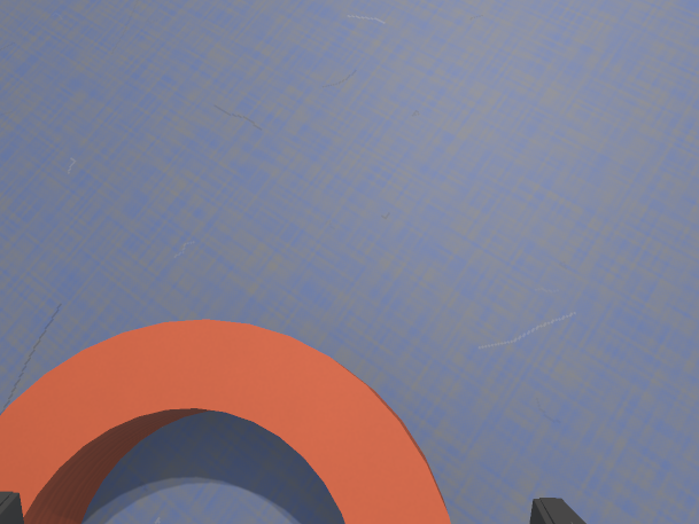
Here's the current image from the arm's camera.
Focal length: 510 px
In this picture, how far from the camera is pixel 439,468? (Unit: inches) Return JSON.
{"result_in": 4.9}
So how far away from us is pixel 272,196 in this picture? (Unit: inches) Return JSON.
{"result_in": 6.0}
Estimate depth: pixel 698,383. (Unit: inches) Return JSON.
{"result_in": 4.8}
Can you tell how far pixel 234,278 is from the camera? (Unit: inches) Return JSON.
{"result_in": 5.7}
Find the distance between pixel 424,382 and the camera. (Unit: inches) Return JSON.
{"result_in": 5.1}
